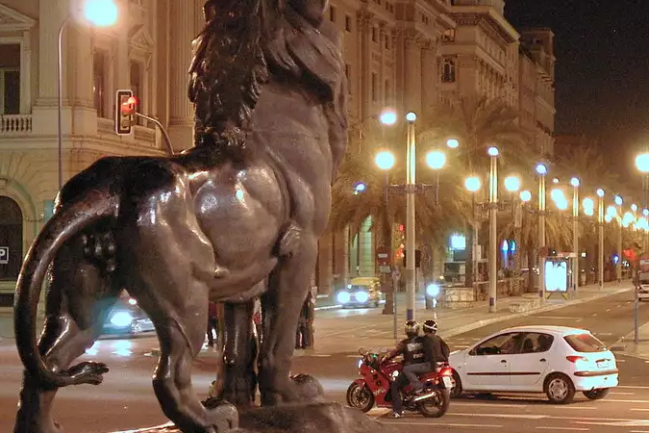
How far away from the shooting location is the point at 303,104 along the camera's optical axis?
9.05 m

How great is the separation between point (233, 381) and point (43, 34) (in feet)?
162

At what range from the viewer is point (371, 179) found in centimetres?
6049

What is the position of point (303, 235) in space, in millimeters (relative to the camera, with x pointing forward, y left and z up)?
(8926, 124, -112)

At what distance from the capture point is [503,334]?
27933 millimetres

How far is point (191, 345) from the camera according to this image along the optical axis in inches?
321

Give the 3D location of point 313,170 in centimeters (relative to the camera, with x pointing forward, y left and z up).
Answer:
(902, 6, 27)

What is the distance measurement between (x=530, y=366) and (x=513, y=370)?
12.5 inches

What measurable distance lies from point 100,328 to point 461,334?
135ft

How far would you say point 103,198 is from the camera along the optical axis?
8.08 metres

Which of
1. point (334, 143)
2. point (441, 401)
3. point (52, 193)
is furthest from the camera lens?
point (52, 193)

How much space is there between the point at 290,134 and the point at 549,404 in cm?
1839

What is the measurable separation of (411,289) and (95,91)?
19776 mm

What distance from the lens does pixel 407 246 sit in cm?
4720

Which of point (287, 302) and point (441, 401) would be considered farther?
point (441, 401)

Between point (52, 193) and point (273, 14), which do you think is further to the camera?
point (52, 193)

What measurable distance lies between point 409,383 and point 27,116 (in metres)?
35.9

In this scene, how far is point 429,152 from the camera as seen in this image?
201 feet

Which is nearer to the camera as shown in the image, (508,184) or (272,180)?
(272,180)

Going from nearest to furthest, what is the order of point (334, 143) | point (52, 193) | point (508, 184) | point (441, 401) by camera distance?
point (334, 143) < point (441, 401) < point (52, 193) < point (508, 184)

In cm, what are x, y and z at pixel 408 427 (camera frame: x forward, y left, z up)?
(2192, -123, -310)

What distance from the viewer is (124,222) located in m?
8.01

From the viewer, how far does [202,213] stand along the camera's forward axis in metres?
8.33
